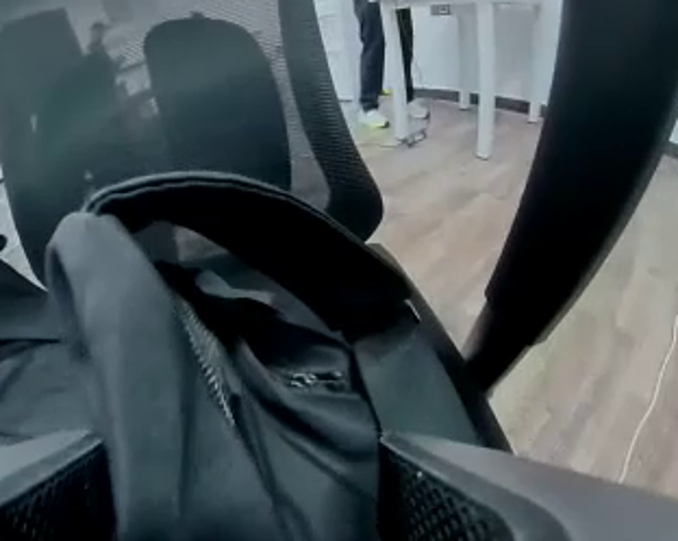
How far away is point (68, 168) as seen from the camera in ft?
0.953

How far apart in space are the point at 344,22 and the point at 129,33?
8.834 ft

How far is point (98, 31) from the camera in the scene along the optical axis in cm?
25.7

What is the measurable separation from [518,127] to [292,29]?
6.699 ft

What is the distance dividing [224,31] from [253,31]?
0.030 metres

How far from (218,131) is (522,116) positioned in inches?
92.06

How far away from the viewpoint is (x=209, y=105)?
0.994 feet

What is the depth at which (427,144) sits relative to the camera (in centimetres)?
176.1

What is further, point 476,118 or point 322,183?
point 476,118

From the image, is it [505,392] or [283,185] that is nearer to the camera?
[283,185]

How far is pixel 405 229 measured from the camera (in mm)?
1162

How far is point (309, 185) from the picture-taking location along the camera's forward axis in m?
0.348

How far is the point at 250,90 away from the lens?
1.000ft

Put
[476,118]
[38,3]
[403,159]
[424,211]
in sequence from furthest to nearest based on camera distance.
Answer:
[476,118], [403,159], [424,211], [38,3]

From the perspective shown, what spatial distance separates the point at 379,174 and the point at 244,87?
1.261 metres

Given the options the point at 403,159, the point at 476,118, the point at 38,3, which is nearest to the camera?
the point at 38,3

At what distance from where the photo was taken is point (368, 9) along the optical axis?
1.518 meters

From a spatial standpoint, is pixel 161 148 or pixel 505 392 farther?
pixel 505 392

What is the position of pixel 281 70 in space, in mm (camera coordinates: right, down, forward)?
(-49, -205, 303)

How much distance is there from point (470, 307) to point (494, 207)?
1.742 ft

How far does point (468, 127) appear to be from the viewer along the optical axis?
192.7 cm

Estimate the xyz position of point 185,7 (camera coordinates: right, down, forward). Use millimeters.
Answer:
(-146, -289, 270)

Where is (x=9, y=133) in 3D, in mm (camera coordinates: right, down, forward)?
(-401, -181, 259)
